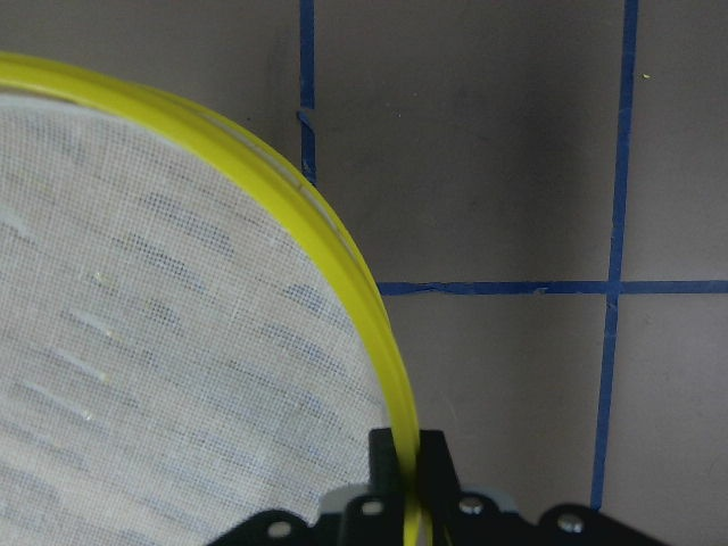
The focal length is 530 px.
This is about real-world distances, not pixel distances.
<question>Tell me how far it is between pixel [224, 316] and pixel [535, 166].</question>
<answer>The distance is about 303 millimetres.</answer>
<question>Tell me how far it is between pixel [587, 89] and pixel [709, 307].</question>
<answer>The distance is about 200 millimetres.</answer>
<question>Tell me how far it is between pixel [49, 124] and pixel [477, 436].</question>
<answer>The distance is about 378 millimetres.</answer>
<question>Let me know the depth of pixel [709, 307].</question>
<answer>422 millimetres, roughly.</answer>
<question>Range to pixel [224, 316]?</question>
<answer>I'd estimate 166 millimetres.</answer>
